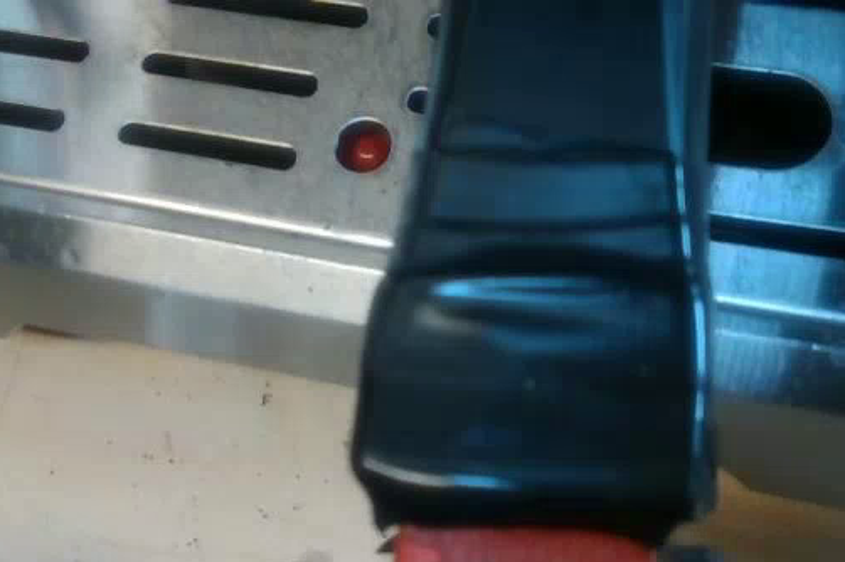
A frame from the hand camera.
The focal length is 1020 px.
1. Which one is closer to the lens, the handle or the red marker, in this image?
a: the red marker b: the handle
b
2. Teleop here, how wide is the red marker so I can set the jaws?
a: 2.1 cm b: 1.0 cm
b
